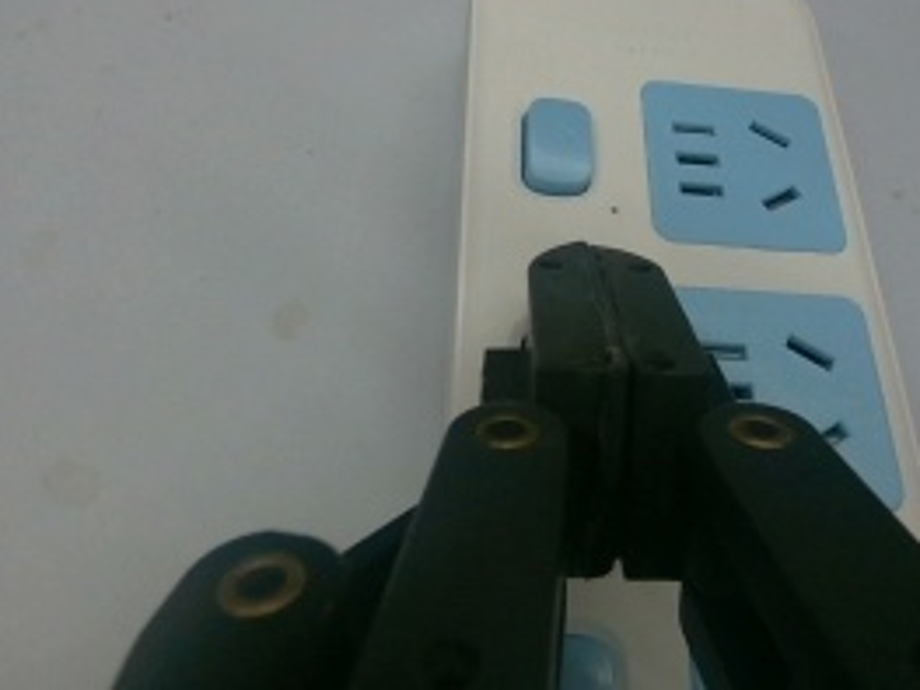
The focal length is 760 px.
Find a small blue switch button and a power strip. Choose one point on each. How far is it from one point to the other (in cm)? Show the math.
Small blue switch button: pixel (554, 120), depth ≈ 13.0 cm
Power strip: pixel (659, 138), depth ≈ 13.4 cm
Gap across the image ≈ 1.9 cm
Depth gap = 13.4 − 13.0 = 0.4 cm
Distance = √(gap across the image² + depth gap²) = √(1.9² + 0.4²) = 1.9 cm
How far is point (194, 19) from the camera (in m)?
0.171
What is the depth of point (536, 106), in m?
0.131
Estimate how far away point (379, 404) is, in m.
0.136
